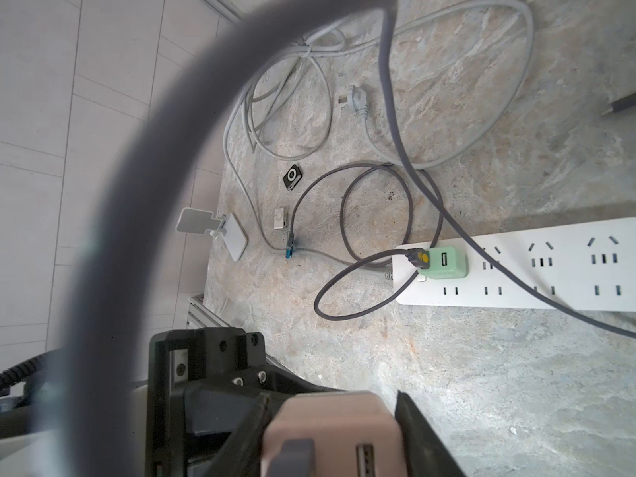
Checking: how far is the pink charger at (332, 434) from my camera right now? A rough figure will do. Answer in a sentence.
I'd estimate 7 centimeters.
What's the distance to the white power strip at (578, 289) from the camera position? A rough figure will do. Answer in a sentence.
The depth is 23 centimeters.
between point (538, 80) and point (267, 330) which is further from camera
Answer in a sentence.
Point (267, 330) is farther.
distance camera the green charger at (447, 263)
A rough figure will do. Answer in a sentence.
I'd say 29 centimeters.
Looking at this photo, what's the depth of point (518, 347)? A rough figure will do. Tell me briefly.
27 centimeters.
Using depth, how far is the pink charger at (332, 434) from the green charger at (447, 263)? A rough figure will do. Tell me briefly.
About 26 centimeters, straight-line.
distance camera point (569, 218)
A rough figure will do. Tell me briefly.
Looks like 26 centimeters.
